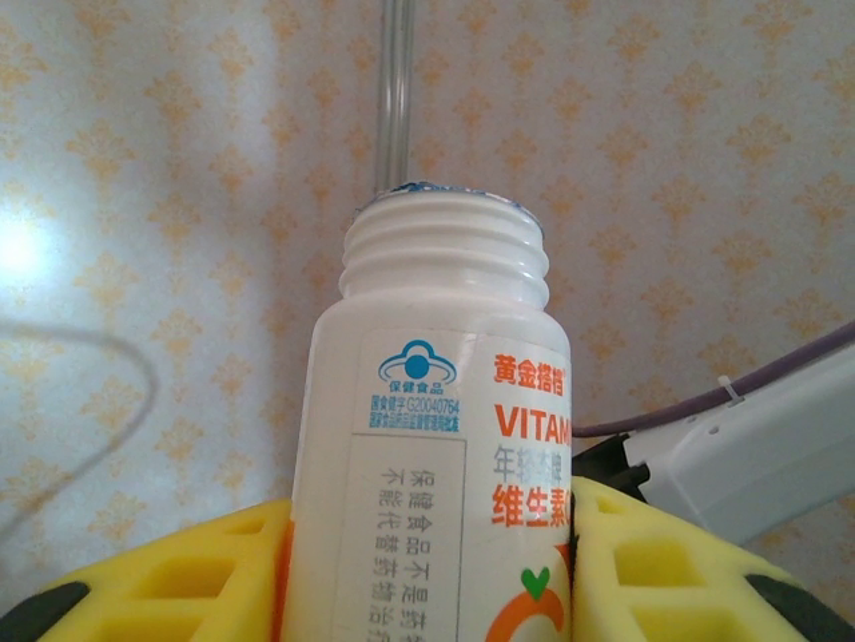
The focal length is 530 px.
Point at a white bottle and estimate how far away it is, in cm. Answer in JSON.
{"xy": [432, 487], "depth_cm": 6.5}
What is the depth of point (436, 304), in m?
0.071
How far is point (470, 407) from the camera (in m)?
0.067
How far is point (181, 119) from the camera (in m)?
0.544
